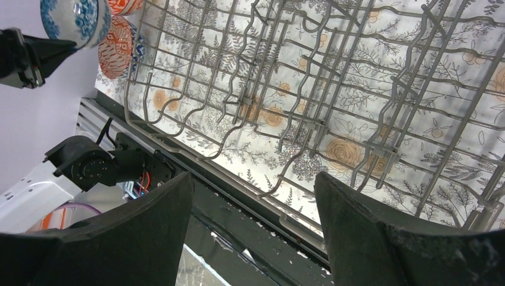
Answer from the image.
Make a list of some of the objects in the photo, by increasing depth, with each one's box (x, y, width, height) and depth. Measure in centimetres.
gray metal dish rack: [124, 0, 381, 251], 31.3 cm
orange patterned bowl: [98, 16, 35, 63], 46.9 cm

